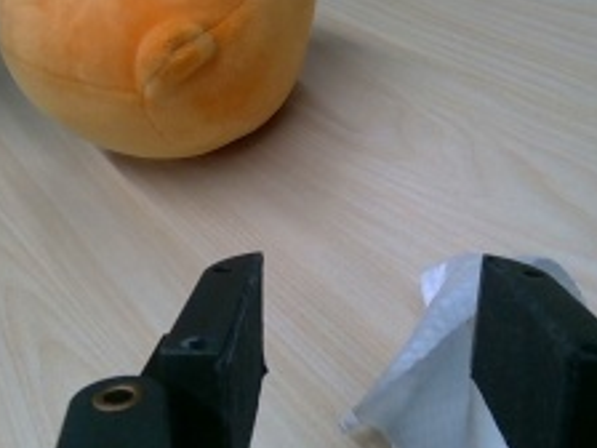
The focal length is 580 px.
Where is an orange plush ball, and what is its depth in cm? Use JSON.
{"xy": [155, 22], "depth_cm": 20.1}
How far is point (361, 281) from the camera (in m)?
0.213
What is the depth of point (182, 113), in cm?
21.9
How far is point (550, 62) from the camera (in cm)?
26.1
